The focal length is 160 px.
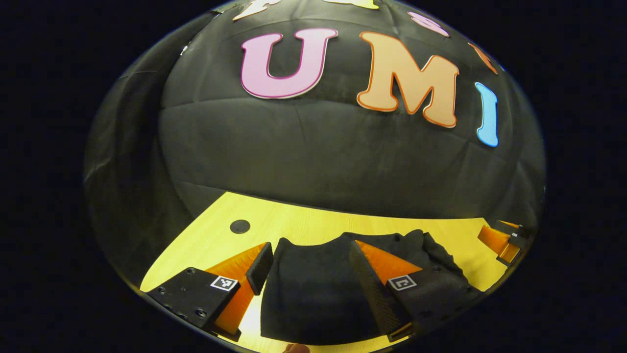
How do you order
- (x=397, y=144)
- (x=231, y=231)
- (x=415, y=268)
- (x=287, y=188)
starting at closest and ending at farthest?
(x=415, y=268) → (x=231, y=231) → (x=397, y=144) → (x=287, y=188)

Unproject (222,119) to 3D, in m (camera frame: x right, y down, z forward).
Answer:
(-0.288, -0.209, 0.398)

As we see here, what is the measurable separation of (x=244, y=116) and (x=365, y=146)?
357 millimetres

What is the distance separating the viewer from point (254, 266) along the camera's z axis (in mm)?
90

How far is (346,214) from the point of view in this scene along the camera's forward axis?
0.44 meters

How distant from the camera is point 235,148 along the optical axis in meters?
0.43

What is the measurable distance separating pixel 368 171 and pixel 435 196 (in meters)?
0.30

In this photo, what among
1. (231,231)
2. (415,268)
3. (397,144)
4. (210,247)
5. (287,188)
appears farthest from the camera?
(287,188)

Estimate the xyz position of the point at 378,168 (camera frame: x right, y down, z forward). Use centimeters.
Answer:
(18.4, -3.0, 41.2)

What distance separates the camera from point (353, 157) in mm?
403

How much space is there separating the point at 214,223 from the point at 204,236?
5.6 cm

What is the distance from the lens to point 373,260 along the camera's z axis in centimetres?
10.2

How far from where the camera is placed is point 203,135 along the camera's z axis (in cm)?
41.9

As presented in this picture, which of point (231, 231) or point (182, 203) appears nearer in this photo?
point (231, 231)

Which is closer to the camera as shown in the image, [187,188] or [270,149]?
[270,149]

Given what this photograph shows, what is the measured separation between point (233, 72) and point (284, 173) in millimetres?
421

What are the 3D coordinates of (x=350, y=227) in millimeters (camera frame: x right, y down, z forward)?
(100, 149, 384)

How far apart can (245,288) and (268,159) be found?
406 mm

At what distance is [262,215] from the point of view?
0.38 meters

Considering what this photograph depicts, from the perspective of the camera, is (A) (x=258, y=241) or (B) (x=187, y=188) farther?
(B) (x=187, y=188)

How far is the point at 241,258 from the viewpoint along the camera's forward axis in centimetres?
9.9

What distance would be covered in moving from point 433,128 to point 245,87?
0.57 metres

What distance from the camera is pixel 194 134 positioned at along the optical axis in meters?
0.42
